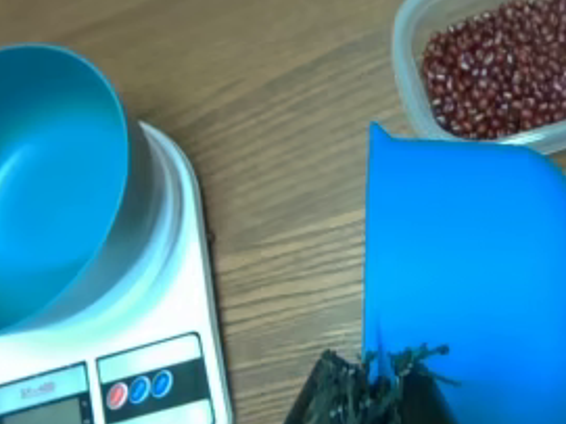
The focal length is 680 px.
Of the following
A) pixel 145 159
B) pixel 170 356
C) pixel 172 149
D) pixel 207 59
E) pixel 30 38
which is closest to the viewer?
pixel 145 159

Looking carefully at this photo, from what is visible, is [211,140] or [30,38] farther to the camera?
[30,38]

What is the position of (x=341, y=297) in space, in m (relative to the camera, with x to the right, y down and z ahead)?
(0.037, 0.051, 0.413)

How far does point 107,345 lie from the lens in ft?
1.424

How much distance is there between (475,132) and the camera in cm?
35.8

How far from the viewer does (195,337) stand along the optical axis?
1.364 feet

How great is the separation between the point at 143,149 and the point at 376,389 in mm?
319

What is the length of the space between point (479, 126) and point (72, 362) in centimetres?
27.9

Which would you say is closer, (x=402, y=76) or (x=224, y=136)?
(x=402, y=76)

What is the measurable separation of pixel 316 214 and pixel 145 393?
0.472 feet

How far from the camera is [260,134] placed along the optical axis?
1.516 ft

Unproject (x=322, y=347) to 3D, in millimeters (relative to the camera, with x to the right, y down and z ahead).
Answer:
(25, 79, 409)

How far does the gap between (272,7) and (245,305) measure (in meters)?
0.213

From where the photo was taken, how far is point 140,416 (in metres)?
0.419

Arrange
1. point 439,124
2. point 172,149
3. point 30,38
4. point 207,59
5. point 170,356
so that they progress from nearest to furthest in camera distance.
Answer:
point 439,124
point 170,356
point 172,149
point 207,59
point 30,38

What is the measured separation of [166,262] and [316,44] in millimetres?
176

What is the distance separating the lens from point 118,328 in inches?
17.10

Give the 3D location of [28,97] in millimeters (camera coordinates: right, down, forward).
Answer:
(-155, -73, 443)

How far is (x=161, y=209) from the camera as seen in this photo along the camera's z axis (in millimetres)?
422

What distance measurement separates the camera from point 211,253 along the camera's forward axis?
451 millimetres

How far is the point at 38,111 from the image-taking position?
452 mm

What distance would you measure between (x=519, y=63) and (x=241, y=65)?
20.3 centimetres

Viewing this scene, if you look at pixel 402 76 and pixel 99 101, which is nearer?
pixel 402 76
